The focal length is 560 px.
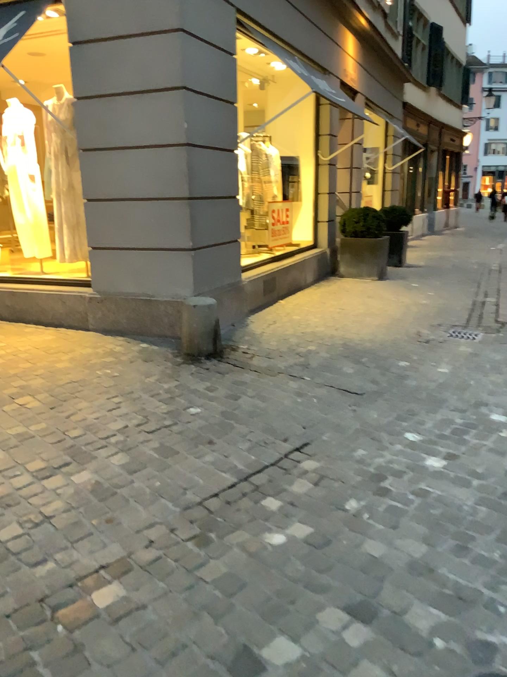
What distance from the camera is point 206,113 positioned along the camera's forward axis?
180 inches

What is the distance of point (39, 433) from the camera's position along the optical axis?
9.91 feet

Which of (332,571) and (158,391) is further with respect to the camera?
(158,391)

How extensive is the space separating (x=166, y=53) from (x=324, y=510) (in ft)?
11.9

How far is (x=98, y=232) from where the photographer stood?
4840 mm

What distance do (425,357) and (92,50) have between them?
141 inches

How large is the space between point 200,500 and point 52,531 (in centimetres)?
61

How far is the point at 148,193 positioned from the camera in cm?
458

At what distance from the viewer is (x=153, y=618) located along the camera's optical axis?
172cm

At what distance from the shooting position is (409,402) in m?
3.48

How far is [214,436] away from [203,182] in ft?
8.02

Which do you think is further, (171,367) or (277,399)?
(171,367)

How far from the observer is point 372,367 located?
13.6 ft

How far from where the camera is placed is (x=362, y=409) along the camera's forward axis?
11.1 feet

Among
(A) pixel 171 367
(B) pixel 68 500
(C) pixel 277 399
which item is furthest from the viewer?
(A) pixel 171 367

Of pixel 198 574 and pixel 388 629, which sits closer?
pixel 388 629

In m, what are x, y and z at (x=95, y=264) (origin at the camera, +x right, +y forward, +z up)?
(-1.39, 4.95, 0.59)

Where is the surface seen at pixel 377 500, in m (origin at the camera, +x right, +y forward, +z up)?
(0.53, 2.38, -0.72)

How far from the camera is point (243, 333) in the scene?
4.97 metres

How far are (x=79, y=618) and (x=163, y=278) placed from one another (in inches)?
130

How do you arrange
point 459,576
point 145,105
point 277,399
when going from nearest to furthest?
point 459,576 → point 277,399 → point 145,105

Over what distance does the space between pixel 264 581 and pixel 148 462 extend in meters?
1.05

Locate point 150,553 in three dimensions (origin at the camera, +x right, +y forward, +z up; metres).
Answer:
(-0.38, 2.06, -0.82)
